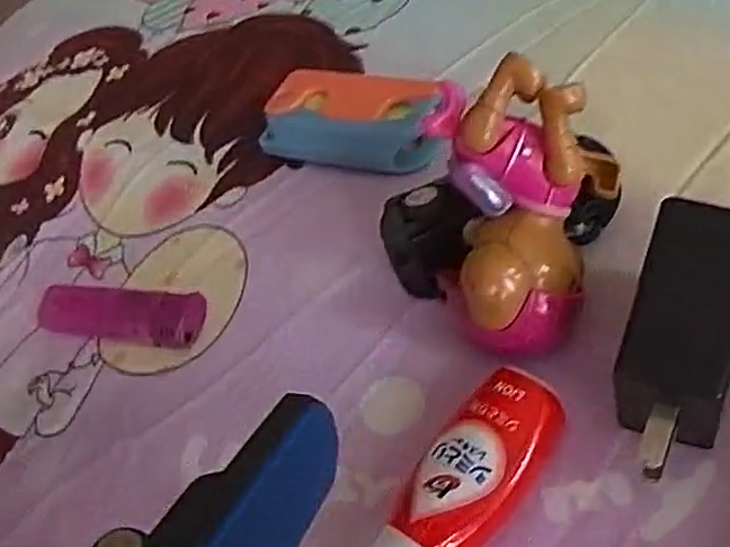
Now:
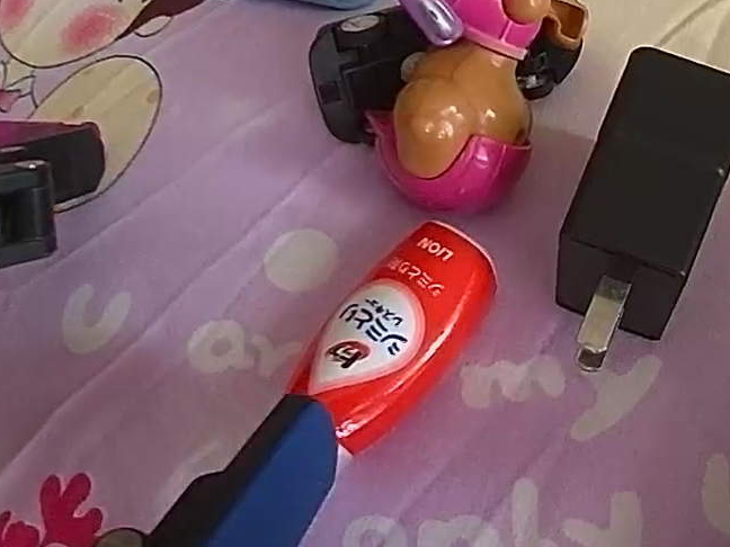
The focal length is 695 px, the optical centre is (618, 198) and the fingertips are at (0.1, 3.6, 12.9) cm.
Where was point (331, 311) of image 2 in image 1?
[423, 449]
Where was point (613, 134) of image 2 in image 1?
[651, 281]
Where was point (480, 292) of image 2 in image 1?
[551, 422]
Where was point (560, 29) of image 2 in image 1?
[598, 184]
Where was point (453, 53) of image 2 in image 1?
[506, 220]
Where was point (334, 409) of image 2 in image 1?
[431, 532]
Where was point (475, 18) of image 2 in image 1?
[522, 188]
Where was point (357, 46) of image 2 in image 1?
[422, 217]
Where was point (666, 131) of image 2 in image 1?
[695, 274]
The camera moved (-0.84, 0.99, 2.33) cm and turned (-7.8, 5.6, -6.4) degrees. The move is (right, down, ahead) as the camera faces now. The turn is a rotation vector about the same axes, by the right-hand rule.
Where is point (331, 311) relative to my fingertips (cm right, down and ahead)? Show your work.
Match in image 1: (423, 449)
Lens distortion: too large to triangulate
Estimated depth ≈ 15.0 cm
Right of the camera ≈ -6.7 cm
Down from the camera ≈ 2.6 cm
From the fingertips = (right, down, depth) − fingertips = (-6.7, 2.6, 15.0) − (0.1, 3.6, 12.9) = (-6.8, -1.0, 2.1) cm
Would closing now pinch that exact spot? no
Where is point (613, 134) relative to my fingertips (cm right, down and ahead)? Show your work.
Match in image 1: (651, 281)
Lens distortion: small
Without the rotation = (651, 281) rotated by (7.8, -5.6, 6.4) degrees = (579, 185)
Parallax in y = 185 − 134 = 51 px
Pixels from centre = 185 − 198 = -13 px
Depth = (focal length × move down − pixels from centre × move ahead) ÷ parallax = (695 × 0.99 − (-13) × 2.33) ÷ 51 = (688.05 − (-30.29)) ÷ 51 = 718.34 ÷ 51 = 14.1 cm
Right of the camera = (x − centre x) × depth ÷ focal length = (613 − 618) × 14.1 ÷ 695 = -0.1 cm
Down from the camera = (y − centre y) × depth ÷ focal length = (134 − 198) × 14.1 ÷ 695 = -1.3 cm
From the fingertips = (right, down, depth) − fingertips = (-0.1, -1.3, 14.1) − (0.1, 3.6, 12.9) = (-0.2, -4.9, 1.2) cm
Would closing now pinch that exact spot? no
